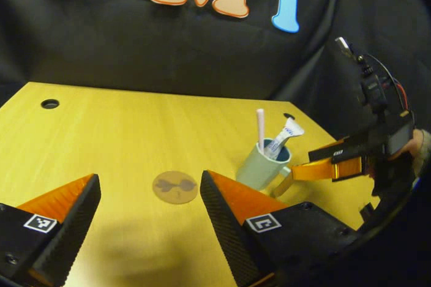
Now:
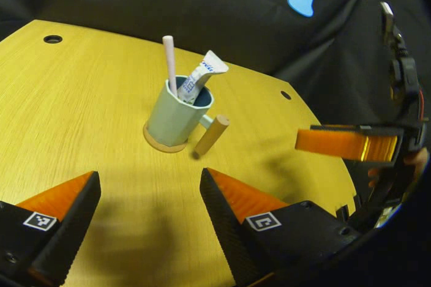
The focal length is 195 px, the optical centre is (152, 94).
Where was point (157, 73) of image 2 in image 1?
[157, 124]
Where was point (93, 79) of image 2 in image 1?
[96, 142]
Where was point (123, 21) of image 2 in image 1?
[116, 74]
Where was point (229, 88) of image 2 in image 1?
[229, 123]
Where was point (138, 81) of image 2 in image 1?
[140, 137]
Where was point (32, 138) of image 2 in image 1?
hidden
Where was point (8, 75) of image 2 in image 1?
[13, 145]
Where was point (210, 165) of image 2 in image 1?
hidden
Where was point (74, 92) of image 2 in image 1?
[80, 157]
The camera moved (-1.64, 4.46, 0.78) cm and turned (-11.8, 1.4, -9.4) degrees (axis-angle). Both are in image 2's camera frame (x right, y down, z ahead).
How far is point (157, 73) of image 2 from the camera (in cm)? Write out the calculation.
In image 1: (157, 124)
Lens distortion: too large to triangulate
Estimated depth ≈ 46.7 cm
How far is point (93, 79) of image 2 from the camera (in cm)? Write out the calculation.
In image 1: (96, 142)
Lens distortion: too large to triangulate
Estimated depth ≈ 37.8 cm
